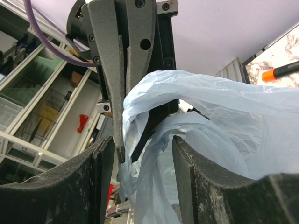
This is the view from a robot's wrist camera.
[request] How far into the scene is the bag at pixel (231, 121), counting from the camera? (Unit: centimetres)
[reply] 15.6 cm.
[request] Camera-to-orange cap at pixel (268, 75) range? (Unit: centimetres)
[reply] Looks like 51.1 cm.
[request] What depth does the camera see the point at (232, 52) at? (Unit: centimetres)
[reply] The point at (232, 52) sits about 68.0 cm away.
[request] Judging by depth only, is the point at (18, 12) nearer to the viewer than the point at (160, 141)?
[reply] no
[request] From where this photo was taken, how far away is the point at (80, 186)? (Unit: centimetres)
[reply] The depth is 7.8 cm.
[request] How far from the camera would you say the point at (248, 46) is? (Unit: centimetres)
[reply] Around 65.5 cm.
